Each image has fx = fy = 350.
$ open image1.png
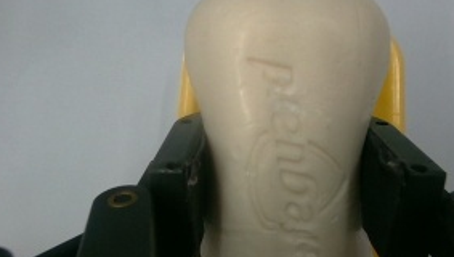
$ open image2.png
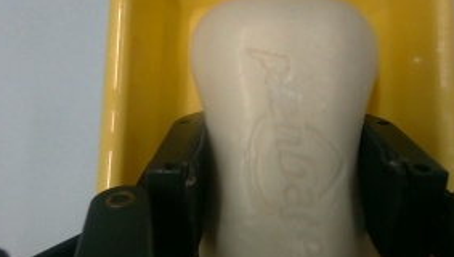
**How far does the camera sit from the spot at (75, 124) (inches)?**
~5.1 inches

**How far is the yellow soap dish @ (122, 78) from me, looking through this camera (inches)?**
~3.8 inches

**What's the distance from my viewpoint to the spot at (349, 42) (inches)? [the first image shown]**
~2.6 inches

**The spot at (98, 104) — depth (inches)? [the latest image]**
~5.1 inches

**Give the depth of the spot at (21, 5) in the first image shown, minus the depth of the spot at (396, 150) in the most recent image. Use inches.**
4.7 inches

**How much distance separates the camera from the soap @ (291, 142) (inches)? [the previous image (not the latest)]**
~2.6 inches

